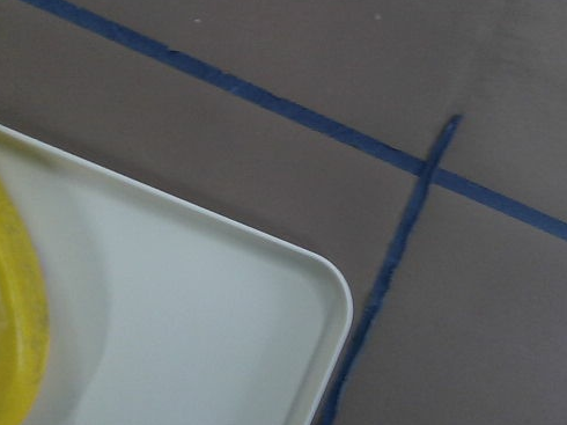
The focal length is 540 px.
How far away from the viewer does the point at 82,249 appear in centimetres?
29.6

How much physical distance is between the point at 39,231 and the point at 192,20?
145 mm

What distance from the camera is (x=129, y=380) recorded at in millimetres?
296

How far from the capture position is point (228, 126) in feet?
1.01

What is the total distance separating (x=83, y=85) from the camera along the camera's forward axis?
30.1 cm

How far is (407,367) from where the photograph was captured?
1.038 feet

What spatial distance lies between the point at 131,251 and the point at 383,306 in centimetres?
14.8

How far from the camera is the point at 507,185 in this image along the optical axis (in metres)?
0.33

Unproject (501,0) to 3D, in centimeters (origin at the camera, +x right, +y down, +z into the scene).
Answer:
(13.3, -13.0, 33.1)

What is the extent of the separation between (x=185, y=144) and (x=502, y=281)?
0.21 meters

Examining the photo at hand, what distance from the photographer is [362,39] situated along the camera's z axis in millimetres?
320

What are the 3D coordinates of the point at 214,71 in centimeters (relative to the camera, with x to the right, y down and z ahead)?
(-3.9, -8.0, 31.0)

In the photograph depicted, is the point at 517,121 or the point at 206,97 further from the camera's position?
the point at 517,121

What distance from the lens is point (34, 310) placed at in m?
0.27

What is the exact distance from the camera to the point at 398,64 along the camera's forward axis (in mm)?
322

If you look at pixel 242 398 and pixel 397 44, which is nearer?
pixel 242 398

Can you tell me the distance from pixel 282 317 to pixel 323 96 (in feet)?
0.43

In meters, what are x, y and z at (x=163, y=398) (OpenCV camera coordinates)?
(-0.067, 0.104, 0.297)

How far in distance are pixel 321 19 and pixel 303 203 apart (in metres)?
0.11
